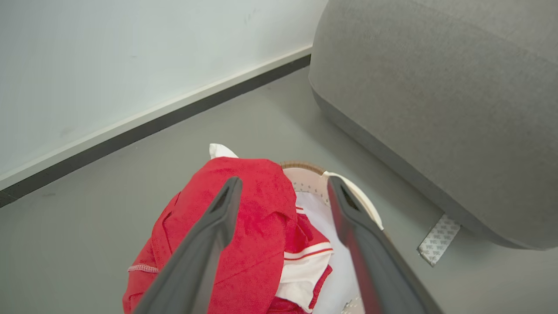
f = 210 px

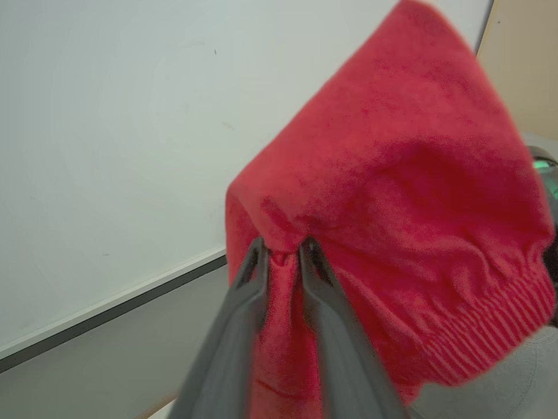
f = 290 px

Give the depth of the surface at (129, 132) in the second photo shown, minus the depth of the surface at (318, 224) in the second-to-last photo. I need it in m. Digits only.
0.202

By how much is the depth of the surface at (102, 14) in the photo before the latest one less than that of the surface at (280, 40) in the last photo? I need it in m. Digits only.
0.323

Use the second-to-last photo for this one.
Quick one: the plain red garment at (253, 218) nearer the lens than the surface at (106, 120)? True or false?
True.

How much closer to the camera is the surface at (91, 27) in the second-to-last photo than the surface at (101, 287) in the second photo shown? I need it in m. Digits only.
0.315

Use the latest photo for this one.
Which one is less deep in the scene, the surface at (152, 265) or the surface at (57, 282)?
surface at (57, 282)

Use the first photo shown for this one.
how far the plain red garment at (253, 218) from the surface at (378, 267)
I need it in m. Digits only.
0.239

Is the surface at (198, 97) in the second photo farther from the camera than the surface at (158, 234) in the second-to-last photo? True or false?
True.

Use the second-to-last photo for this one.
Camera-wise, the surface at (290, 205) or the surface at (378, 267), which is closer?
surface at (378, 267)

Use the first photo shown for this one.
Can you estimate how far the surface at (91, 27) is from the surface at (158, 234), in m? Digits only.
0.397

